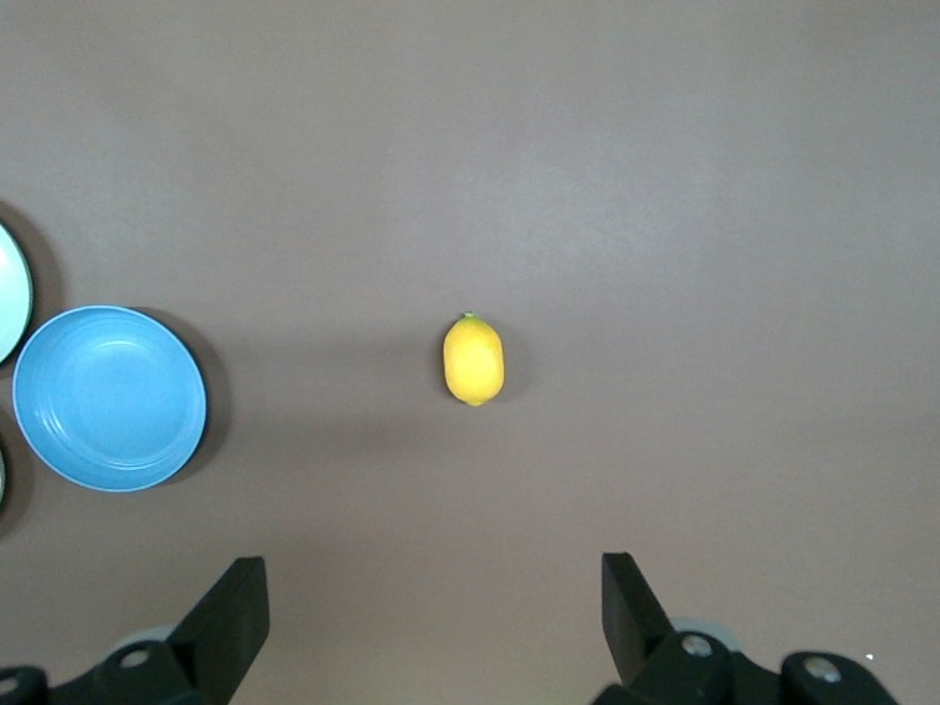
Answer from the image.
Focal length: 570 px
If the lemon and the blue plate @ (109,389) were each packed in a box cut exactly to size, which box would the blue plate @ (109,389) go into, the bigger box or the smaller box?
The bigger box
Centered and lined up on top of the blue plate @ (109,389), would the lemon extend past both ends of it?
No
